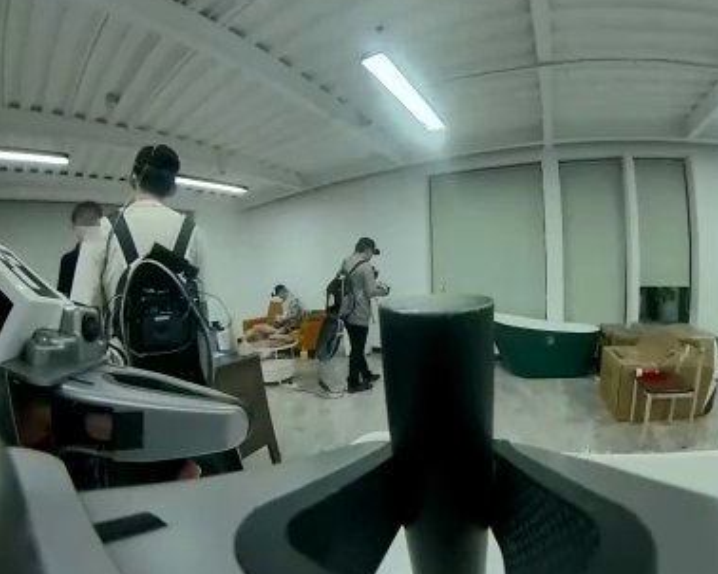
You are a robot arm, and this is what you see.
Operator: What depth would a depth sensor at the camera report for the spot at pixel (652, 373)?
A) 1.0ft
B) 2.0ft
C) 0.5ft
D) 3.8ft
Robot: D
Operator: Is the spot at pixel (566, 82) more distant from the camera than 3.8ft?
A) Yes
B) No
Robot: A
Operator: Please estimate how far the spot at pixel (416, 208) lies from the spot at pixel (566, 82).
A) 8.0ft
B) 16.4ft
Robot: A
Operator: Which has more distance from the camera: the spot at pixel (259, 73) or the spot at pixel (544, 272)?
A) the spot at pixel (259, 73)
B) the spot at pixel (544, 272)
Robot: B
